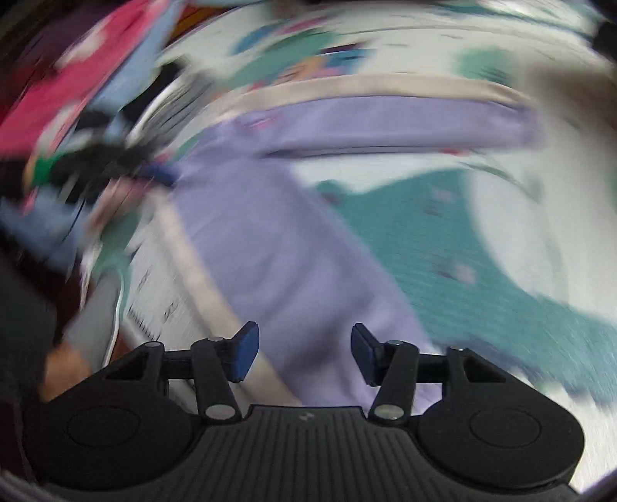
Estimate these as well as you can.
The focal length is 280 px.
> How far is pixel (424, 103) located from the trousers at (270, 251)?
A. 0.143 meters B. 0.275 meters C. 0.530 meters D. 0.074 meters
B
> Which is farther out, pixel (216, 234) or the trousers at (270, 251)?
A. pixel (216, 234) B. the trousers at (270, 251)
A
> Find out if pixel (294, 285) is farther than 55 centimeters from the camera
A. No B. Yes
A
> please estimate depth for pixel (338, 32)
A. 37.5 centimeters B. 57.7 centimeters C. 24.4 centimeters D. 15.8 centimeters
B
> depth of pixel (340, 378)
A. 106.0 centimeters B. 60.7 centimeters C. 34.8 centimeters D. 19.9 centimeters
D
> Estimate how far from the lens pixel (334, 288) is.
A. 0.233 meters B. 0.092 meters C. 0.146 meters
A
